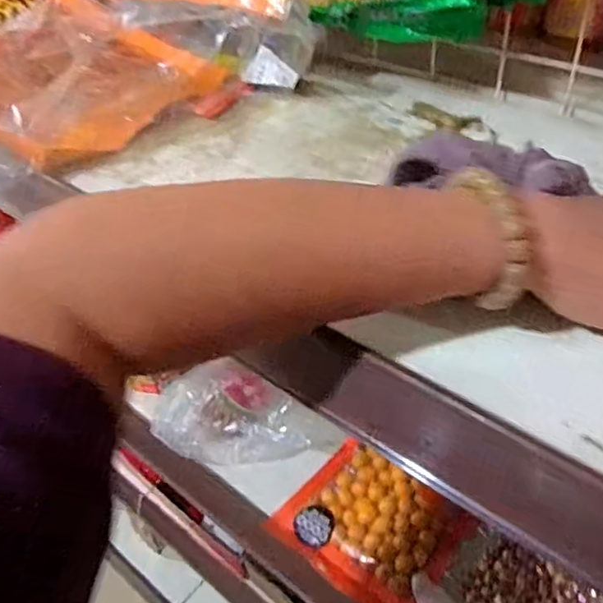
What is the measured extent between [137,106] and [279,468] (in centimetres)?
40.0

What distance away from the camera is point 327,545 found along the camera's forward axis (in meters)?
0.556

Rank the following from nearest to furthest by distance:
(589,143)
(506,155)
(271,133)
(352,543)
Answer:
(506,155) → (589,143) → (271,133) → (352,543)

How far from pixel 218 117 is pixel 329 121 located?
0.305ft

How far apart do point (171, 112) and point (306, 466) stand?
395 millimetres

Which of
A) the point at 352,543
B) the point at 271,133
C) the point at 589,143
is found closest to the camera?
the point at 589,143

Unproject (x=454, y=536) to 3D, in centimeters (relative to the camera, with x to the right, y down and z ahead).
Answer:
(14.4, 22.1, 54.8)

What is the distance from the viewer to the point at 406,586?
524mm

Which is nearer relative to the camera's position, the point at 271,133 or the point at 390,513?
the point at 271,133

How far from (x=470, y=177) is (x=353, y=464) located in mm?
426

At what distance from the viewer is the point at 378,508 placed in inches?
22.47

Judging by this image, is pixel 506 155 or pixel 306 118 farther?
pixel 306 118

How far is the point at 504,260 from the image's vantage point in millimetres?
246

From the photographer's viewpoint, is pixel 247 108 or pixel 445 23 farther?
pixel 247 108

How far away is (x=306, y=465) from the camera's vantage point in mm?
667

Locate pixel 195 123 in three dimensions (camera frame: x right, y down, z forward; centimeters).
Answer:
(-8.6, -14.4, 49.6)

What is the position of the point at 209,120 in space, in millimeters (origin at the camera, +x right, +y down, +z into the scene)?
(-75, -148, 500)

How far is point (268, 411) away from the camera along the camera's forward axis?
0.635m

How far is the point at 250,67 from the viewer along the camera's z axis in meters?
0.519

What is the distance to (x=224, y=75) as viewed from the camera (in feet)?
1.749

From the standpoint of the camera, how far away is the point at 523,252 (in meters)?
0.245

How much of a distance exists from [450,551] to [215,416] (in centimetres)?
28.3

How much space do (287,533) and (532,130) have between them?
0.422 m
